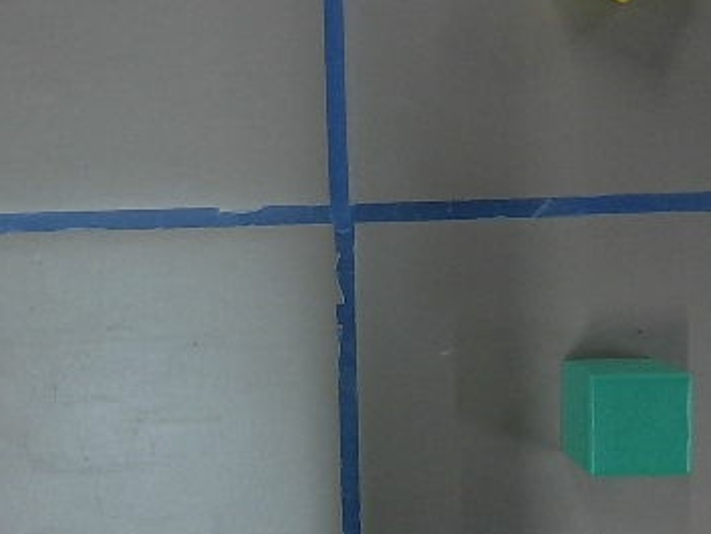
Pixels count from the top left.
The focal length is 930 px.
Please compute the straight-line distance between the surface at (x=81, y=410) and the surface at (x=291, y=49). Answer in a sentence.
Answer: The surface at (x=81, y=410) and the surface at (x=291, y=49) are 21.4 cm apart.
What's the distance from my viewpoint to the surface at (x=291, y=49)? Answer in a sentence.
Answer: The distance between the camera and the surface at (x=291, y=49) comes out to 47.6 cm.
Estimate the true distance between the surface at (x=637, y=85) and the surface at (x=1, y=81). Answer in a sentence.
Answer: The surface at (x=637, y=85) and the surface at (x=1, y=81) sit about 32.2 cm from each other.
